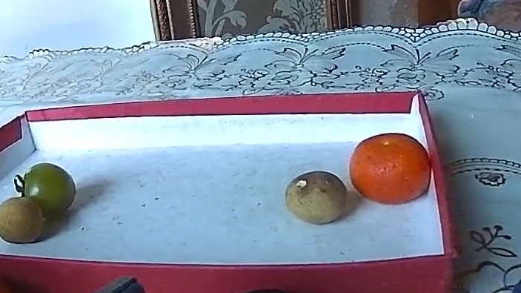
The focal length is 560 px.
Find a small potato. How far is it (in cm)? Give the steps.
Pixel: (317, 197)
Edges: (285, 197), (347, 197)
Apparent size = 347 − 285 = 62 px
Real size ≈ 3.1 cm
Distance from the camera = focal length × real size / apparent size = 560 × 3.1 / 62 = 28.0 cm
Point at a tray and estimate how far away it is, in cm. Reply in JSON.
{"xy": [181, 184], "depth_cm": 34.0}
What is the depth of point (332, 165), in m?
0.348
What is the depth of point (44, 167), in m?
0.306
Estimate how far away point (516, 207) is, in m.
0.288
